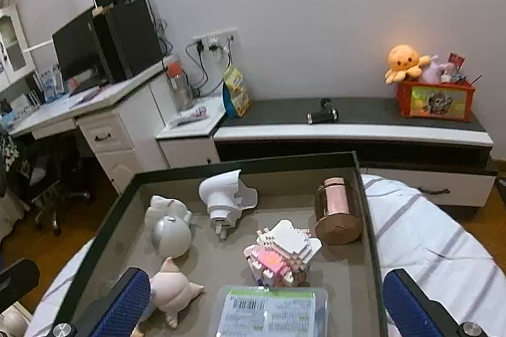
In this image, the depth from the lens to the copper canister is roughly 0.247 m.
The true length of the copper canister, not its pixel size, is 0.067 m.
